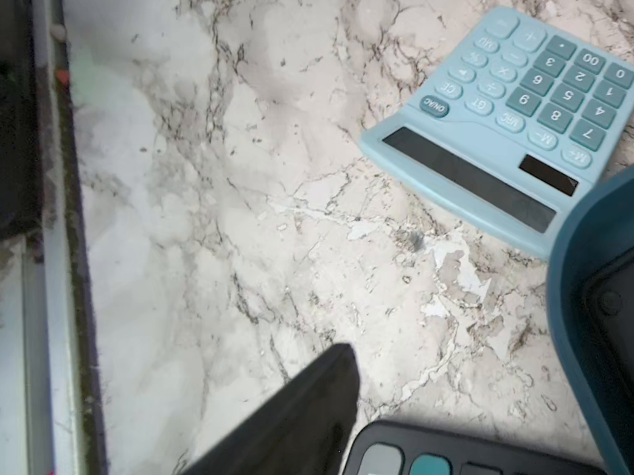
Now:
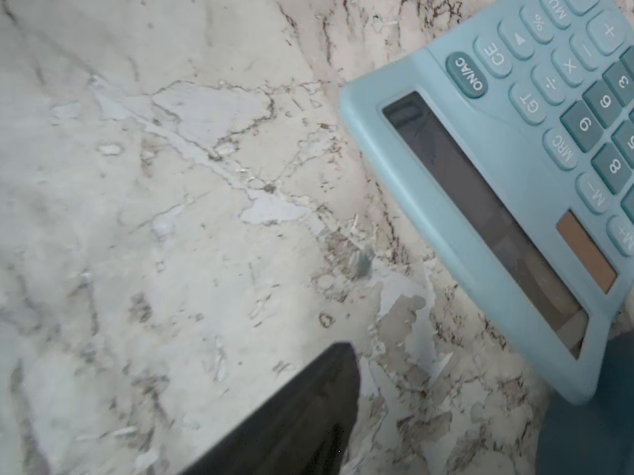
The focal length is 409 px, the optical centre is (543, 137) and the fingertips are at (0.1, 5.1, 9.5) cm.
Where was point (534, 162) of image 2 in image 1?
[493, 136]
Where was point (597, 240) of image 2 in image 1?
[555, 165]
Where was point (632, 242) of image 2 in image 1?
[584, 157]
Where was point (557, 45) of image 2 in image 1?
[491, 63]
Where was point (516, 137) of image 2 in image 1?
[476, 127]
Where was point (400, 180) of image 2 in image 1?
[416, 180]
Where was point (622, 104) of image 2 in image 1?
[553, 75]
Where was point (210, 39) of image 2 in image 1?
[310, 157]
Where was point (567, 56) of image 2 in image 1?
[501, 66]
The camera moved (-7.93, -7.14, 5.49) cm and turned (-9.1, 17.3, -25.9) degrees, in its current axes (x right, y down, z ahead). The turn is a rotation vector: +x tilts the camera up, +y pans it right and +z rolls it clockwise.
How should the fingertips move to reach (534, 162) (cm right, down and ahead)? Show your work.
Same point in image 1: (493, 136)
Lens distortion: small
With the camera's turn undone = (493, 136) rotated by (9.1, -17.3, 25.9) degrees = (383, 15)
Parallax in x = 383 - 534 = -151 px
Pixels from centre = 383 - 543 = -160 px
Depth = (focal length · move right - pixels from centre · move ahead) / parallax = (409 · (-7.93) - (-160) · 5.49) / (-151) = (-3243.37 - (-878.4)) / (-151) = -2364.97 / (-151) = 15.7 cm
Right of the camera = (x - centre x) · depth / focal length = (534 - 543) · 15.7 / 409 = -0.3 cm
Down from the camera = (y - centre y) · depth / focal length = (162 - 137) · 15.7 / 409 = 1.0 cm
From the fingertips = (right, down, depth) - fingertips = (-0.3, 1.0, 15.7) - (0.1, 5.1, 9.5) = (-0.4, -4.1, 6.2) cm
Between the fingers? no
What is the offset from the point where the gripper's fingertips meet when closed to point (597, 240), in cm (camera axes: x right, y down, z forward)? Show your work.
Same point in image 1: (555, 165)
Lens distortion: small
With the camera's turn undone = (555, 165) rotated by (9.1, -17.3, 25.9) degrees = (433, 75)
Parallax in y = 75 - 240 = -165 px
Pixels from centre = 75 - 137 = -62 px
Depth = (focal length · move down - pixels from centre · move ahead) / parallax = (409 · (-7.14) - (-62) · 5.49) / (-165) = (-2920.26 - (-340.38)) / (-165) = -2579.88 / (-165) = 15.6 cm
Right of the camera ≈ 2.1 cm
Down from the camera ≈ 3.7 cm
From the fingertips = (right, down, depth) - fingertips = (2.1, 3.7, 15.6) - (0.1, 5.1, 9.5) = (2.0, -1.4, 6.1) cm
Between the fingers? no
